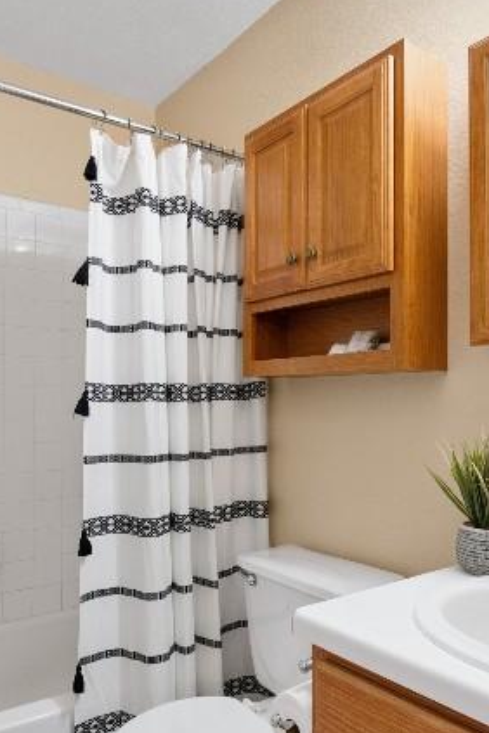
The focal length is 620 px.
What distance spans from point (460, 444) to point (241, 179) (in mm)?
1062

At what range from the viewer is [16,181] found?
7.64 feet

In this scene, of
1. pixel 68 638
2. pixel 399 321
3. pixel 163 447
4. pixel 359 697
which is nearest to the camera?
pixel 359 697

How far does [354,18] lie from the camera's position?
1.71m

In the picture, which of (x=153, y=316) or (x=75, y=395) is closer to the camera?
(x=153, y=316)

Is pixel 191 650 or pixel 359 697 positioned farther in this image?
pixel 191 650

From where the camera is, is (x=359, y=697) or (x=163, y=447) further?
(x=163, y=447)

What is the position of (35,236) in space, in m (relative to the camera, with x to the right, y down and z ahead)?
(-0.79, -0.49, 2.36)

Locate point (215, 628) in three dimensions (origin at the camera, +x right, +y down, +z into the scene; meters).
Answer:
(-0.08, 0.77, 1.76)

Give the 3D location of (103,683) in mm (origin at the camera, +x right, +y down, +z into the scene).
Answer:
(-383, 863, 1629)

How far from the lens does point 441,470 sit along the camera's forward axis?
55.8 inches

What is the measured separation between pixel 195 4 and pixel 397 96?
97 cm

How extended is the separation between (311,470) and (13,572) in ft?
3.93

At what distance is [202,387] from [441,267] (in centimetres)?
76

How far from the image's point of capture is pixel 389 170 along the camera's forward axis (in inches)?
53.5

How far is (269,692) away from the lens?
1.66 metres

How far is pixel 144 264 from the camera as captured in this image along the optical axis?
169 cm

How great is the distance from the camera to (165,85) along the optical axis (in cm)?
248

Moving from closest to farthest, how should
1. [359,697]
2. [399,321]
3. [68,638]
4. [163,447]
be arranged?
[359,697] < [399,321] < [163,447] < [68,638]

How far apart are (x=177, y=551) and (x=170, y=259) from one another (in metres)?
0.82

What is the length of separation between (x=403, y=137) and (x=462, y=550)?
2.84ft

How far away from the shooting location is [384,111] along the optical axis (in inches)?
54.3

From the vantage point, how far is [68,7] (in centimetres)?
200
